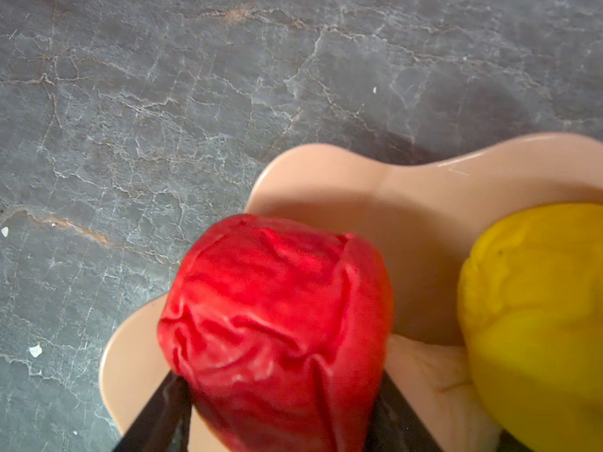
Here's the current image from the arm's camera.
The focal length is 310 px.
left or right from the jaws to the yellow fruit at x=589, y=337: right
Image up/down needed from the gripper's centerline for the yellow fruit at x=589, y=337: up
